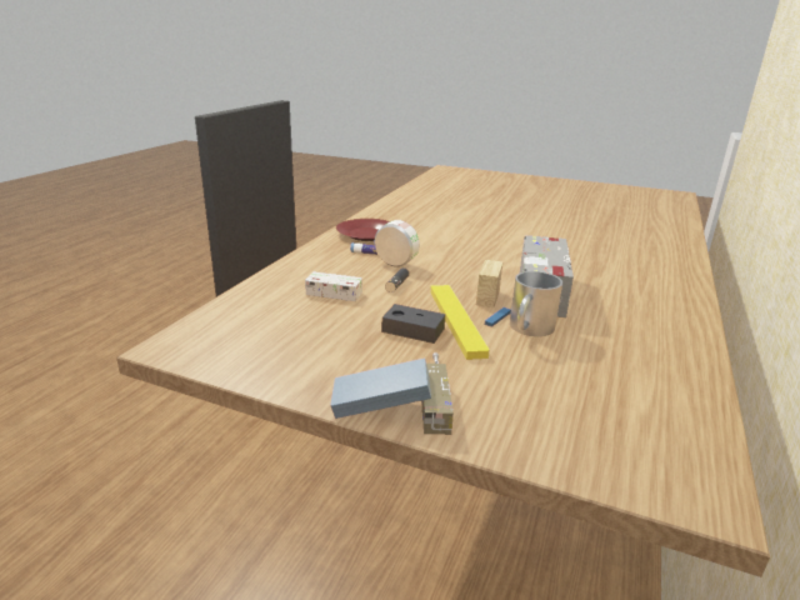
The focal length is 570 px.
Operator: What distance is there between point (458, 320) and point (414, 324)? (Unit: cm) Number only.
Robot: 8
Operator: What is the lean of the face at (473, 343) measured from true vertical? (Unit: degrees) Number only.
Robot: 90
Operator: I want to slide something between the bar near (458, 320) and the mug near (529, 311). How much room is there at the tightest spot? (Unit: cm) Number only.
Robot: 6
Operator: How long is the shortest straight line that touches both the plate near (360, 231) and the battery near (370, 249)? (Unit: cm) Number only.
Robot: 3
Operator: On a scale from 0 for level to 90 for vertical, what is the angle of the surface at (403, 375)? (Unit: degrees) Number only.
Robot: 16
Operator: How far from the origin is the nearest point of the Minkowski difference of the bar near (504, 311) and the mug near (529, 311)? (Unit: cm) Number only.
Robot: 1
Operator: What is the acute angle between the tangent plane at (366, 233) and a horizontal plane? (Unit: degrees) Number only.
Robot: 2
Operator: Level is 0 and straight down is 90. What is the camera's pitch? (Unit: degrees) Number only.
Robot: 25
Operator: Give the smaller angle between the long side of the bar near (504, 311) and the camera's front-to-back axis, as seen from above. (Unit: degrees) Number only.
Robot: 36
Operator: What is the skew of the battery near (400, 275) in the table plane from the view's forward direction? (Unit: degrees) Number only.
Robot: 20
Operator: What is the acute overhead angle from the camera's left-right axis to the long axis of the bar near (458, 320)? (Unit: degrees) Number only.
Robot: 80
